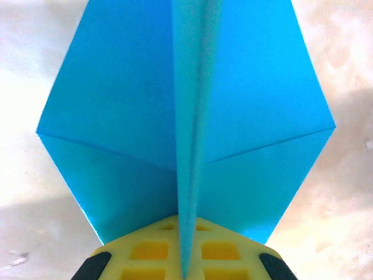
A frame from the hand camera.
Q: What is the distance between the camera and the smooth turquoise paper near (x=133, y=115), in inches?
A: 2.7 in
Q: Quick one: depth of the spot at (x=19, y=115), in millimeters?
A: 80 mm
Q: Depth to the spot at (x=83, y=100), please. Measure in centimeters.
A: 6.7 cm
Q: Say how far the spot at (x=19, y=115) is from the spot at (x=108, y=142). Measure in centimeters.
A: 3.8 cm
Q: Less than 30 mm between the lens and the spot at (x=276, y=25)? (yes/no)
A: No
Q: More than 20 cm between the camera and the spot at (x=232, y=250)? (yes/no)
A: No
